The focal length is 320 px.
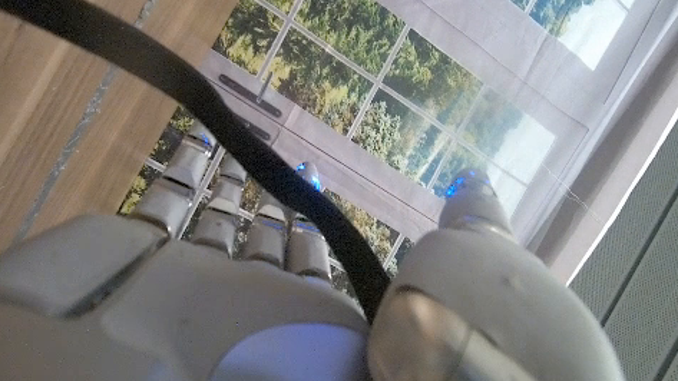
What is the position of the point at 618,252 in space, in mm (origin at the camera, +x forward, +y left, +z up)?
(1282, -1029, -213)

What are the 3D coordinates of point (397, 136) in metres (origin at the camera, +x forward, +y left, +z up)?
(0.642, -0.113, 0.098)

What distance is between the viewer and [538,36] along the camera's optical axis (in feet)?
2.21

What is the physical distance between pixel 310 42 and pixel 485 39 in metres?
0.35

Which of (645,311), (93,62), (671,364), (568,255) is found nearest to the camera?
(93,62)

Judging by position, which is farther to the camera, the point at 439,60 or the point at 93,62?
the point at 439,60

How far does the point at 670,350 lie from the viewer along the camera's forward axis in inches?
42.00

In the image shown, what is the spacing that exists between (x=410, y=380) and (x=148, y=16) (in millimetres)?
371

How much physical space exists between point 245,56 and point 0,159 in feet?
1.32

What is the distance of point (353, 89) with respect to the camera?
610 millimetres

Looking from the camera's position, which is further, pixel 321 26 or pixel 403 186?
pixel 403 186

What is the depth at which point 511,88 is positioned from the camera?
67.8cm

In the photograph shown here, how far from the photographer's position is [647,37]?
72.2cm

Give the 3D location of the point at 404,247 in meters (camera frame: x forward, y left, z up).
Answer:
(0.678, -0.133, -0.108)

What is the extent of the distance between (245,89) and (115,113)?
0.826 feet

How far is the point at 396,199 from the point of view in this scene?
2.163 ft

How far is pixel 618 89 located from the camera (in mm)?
727

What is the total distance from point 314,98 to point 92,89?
0.37 metres

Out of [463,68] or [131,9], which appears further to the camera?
[463,68]

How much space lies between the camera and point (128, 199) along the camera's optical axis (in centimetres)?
53.4

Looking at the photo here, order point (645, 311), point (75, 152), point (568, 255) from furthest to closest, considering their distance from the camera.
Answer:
1. point (645, 311)
2. point (568, 255)
3. point (75, 152)

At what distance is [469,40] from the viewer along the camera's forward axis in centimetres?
64.6

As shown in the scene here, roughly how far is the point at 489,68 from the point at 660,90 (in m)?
0.40
